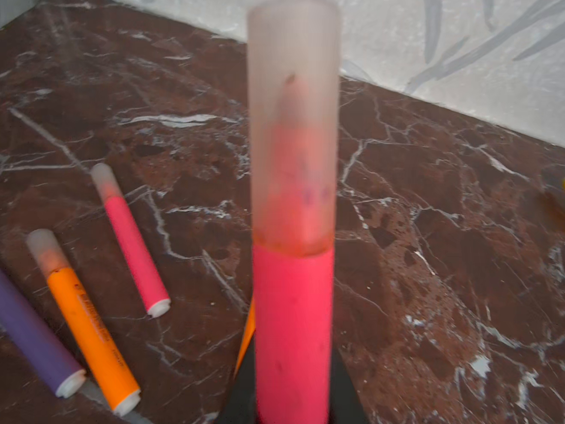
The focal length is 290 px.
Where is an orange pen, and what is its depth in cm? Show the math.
Pixel: (107, 365)
Endpoints: (36, 230), (131, 409)
Apparent span = sqrt((131 - 36)^2 + (409 - 230)^2) = 203 px
Actual span ≈ 13.3 cm
Depth = focal length * actual span / apparent span = 290 * 13.3 / 203 = 19.0 cm
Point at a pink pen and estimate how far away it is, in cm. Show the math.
Pixel: (130, 240)
Endpoints: (99, 163), (162, 314)
Apparent span = sqrt((162 - 99)^2 + (314 - 163)^2) = 164 px
Actual span ≈ 13.4 cm
Depth = focal length * actual span / apparent span = 290 * 13.4 / 164 = 23.7 cm
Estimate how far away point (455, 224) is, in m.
0.344
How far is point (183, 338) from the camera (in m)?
0.205
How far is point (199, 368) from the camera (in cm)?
19.8
